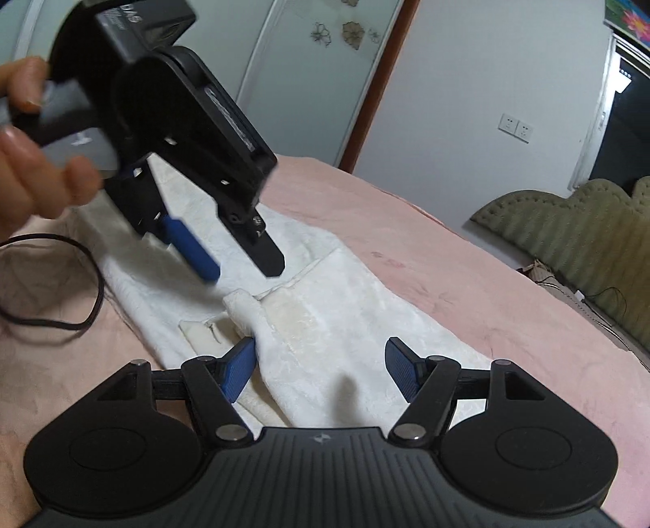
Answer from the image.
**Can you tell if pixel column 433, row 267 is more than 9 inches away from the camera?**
Yes

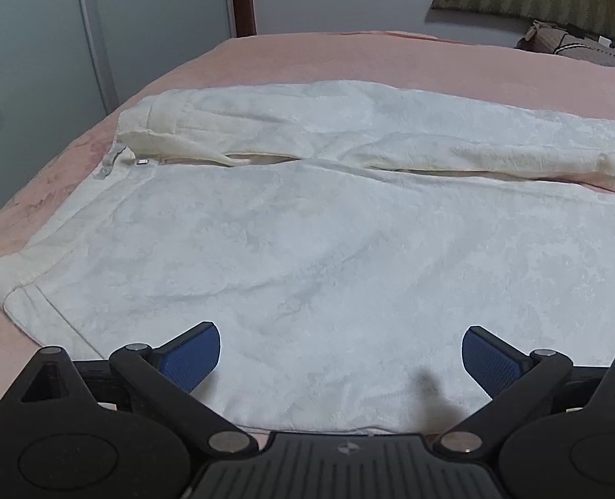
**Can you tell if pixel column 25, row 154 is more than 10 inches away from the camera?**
Yes

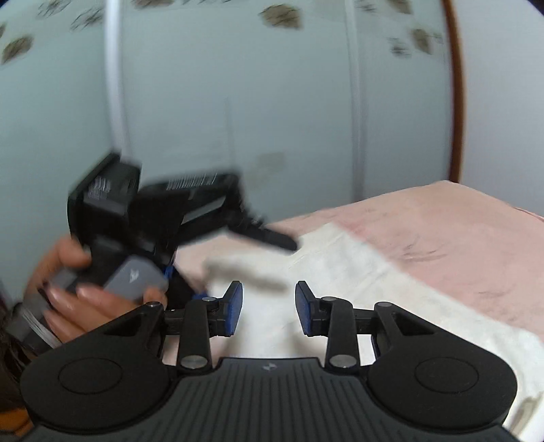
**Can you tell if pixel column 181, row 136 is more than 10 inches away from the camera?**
Yes

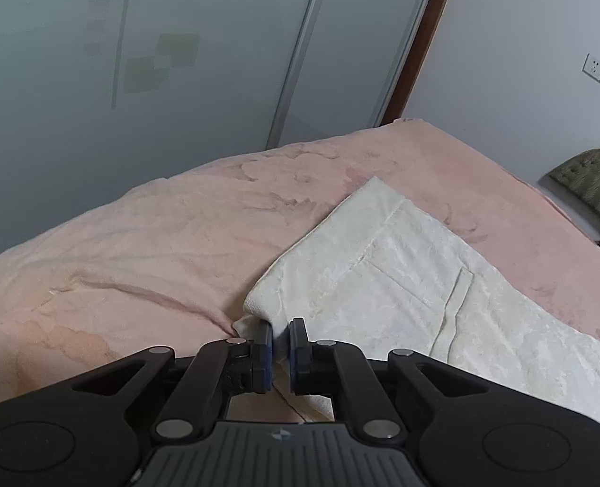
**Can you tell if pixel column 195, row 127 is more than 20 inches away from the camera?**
Yes

